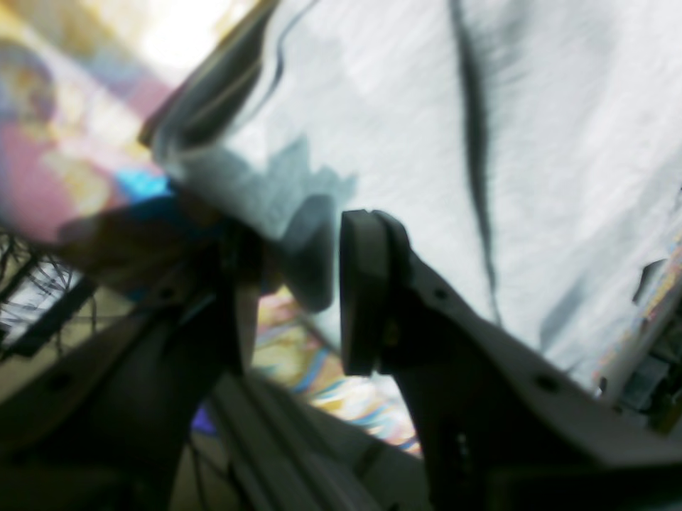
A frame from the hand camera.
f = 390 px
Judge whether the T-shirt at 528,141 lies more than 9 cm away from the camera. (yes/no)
yes

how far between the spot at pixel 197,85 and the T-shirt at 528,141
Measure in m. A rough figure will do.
0.16 m

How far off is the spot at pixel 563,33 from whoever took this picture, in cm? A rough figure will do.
18 cm

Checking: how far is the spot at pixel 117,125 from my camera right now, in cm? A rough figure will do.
9 cm

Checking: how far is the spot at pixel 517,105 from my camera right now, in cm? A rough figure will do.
18 cm

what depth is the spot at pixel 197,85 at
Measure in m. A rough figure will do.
0.09 m

